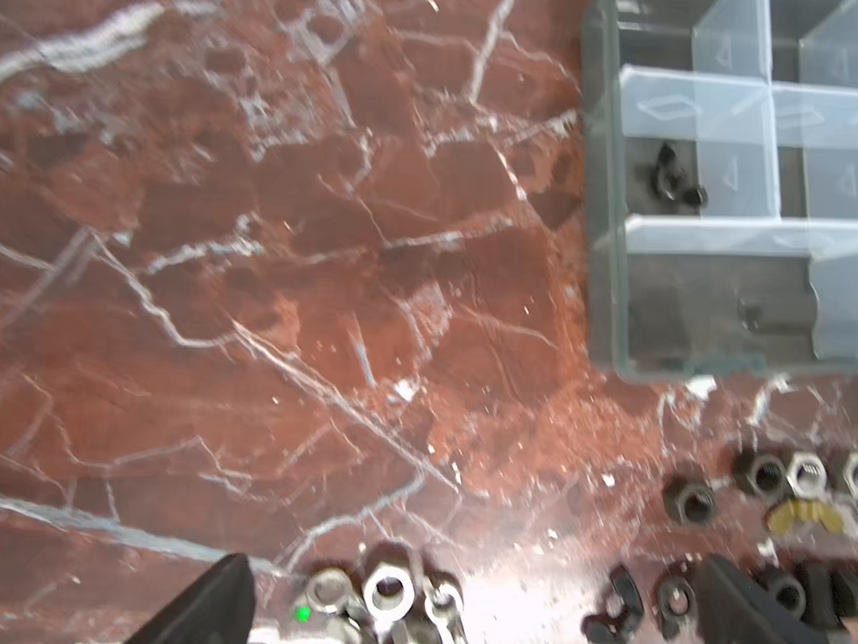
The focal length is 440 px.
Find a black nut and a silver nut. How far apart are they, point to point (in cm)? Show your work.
Black nut: pixel (686, 495), depth ≈ 23.9 cm
Silver nut: pixel (418, 641), depth ≈ 20.8 cm
Gap across the image ≈ 15.2 cm
Depth gap = 23.9 − 20.8 = 3.1 cm
Straight-line distance = √(gap across the image² + depth gap²) = √(15.2² + 3.1²) = 15.5 cm
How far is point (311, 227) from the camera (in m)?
0.231
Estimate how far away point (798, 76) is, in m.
0.273
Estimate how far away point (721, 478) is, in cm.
25.8
